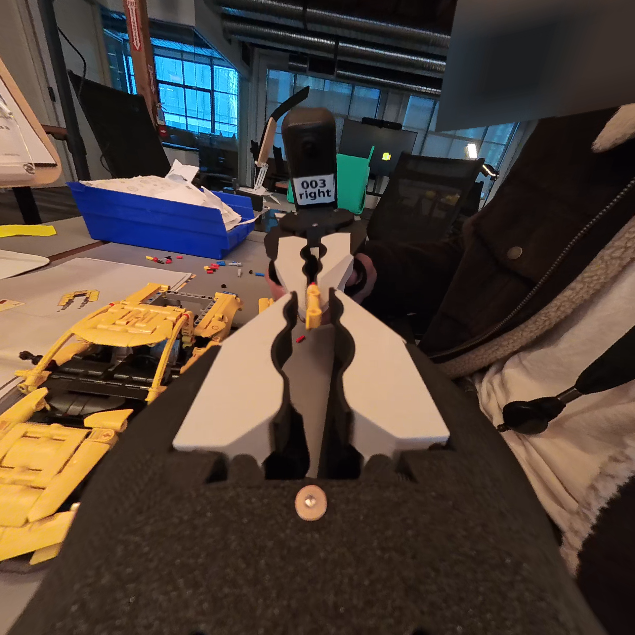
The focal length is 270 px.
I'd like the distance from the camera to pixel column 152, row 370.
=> 8 inches
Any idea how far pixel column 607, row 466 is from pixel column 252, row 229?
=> 28 inches
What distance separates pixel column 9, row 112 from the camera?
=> 14 inches
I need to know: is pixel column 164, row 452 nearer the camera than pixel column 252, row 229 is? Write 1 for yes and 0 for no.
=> 1
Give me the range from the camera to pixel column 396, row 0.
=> 144 inches
